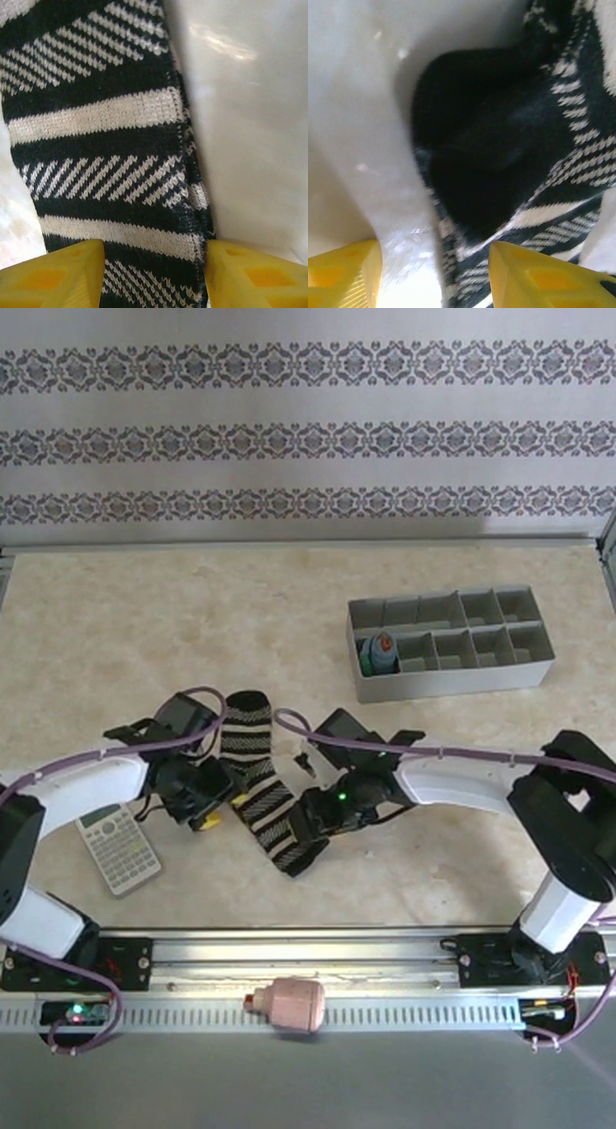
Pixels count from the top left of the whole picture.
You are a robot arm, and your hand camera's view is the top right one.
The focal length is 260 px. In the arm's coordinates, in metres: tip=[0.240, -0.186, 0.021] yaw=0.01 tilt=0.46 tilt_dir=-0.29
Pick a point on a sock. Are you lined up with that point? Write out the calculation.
Sock: at (510, 131)
Going straight down, the gripper lands at: (425, 235)
Offset right in the picture ≈ 0.023 m
Offset up in the picture ≈ 0.045 m
Picture right, in the arm's axes = (cos(yaw), sin(yaw)) = (cos(0.01), sin(0.01)) = (1.000, 0.010)
Picture up, in the arm's axes = (-sin(yaw), cos(yaw)) = (-0.010, 1.000)
Move = offset right · picture right + offset up · picture up = 0.023 · (1.000, 0.010) + 0.045 · (-0.010, 1.000) = (0.023, 0.045) m
Goal = tip + move = (0.240, -0.186) + (0.023, 0.045) = (0.263, -0.141) m
Length of the move = √(0.023² + 0.045²) = 0.051 m
Lined up (within 0.02 m)? 0.051 ≥ 0.02, so no
